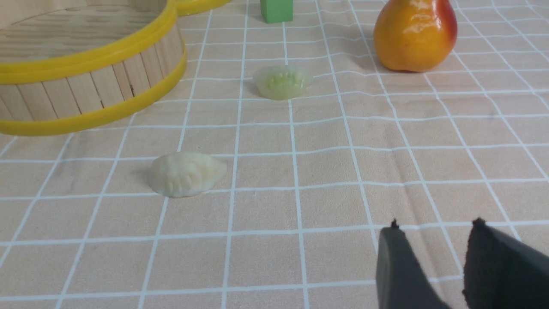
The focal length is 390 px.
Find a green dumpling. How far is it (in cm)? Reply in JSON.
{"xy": [283, 82], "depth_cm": 37.5}
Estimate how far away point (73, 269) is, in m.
0.247
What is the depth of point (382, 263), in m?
0.094
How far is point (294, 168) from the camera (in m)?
0.308
